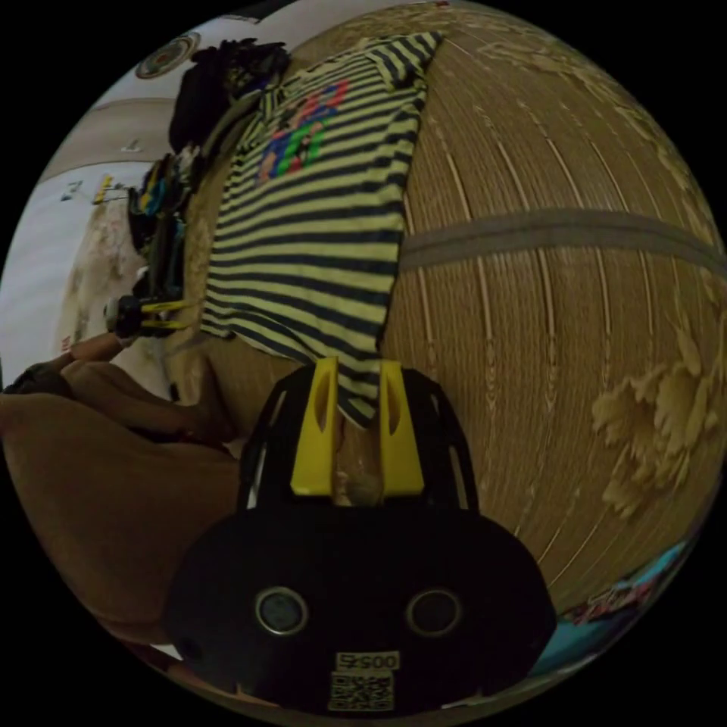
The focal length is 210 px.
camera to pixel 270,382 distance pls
It's 45.8cm away.
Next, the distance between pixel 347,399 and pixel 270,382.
21.8cm
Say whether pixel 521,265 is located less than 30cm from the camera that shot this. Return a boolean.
True
